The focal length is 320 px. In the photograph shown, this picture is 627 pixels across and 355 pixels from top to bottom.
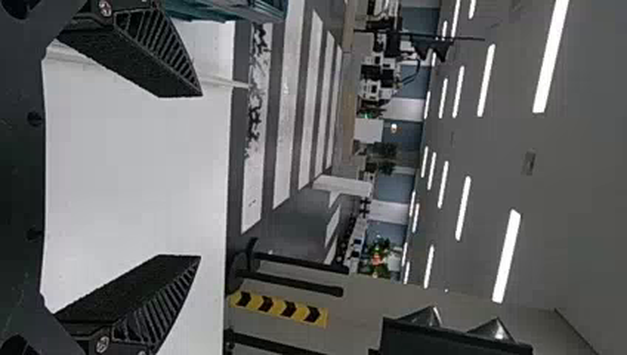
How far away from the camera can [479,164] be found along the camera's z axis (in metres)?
5.511

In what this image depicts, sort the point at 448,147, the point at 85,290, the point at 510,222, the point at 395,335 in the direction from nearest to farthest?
1. the point at 85,290
2. the point at 395,335
3. the point at 510,222
4. the point at 448,147

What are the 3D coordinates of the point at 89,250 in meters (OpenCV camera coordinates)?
(-0.265, 0.089, 0.376)

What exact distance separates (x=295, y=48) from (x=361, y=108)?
6606 millimetres

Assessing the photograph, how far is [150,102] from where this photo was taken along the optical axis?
0.436 m

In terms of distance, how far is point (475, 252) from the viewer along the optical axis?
5.099 meters

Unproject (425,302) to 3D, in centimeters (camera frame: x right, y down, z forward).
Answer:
(95.0, 108.0, 272.2)

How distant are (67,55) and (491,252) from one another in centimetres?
503.7

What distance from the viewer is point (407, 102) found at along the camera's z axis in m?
13.775

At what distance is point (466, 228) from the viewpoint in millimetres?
5778

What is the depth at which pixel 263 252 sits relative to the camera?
3218 mm

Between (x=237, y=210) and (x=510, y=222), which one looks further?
(x=510, y=222)

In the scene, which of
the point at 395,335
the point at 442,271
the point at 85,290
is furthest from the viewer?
the point at 442,271

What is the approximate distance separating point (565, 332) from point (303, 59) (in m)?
3.514

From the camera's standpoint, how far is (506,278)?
3800 mm

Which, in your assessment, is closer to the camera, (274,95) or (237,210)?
(237,210)

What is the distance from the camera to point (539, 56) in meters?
3.776

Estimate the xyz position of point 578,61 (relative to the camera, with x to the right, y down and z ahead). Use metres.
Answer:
(2.455, -1.063, 2.940)

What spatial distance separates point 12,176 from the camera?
0.392 feet

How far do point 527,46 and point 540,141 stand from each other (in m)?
1.561

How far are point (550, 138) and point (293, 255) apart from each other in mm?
3340

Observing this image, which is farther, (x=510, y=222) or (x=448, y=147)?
(x=448, y=147)

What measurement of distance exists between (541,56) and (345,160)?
4.492m
